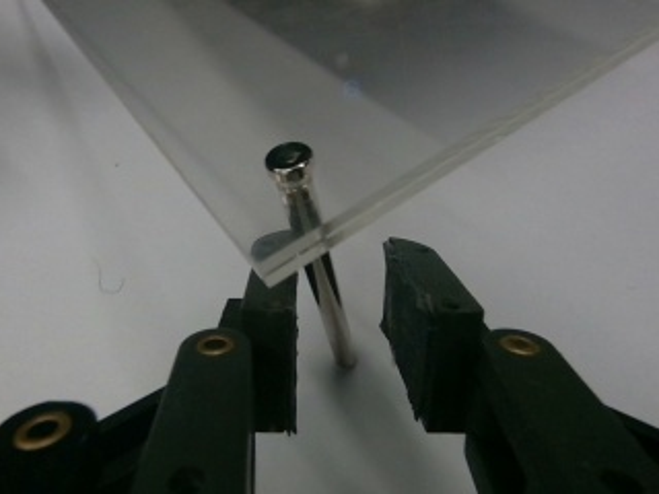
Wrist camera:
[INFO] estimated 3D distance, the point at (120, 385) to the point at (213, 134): 10.0 cm
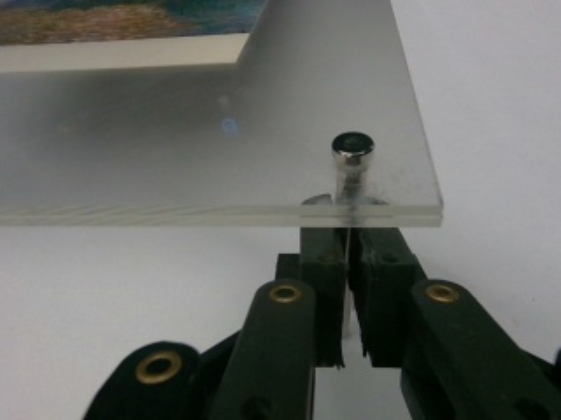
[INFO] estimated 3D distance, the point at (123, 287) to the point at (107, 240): 2.3 cm
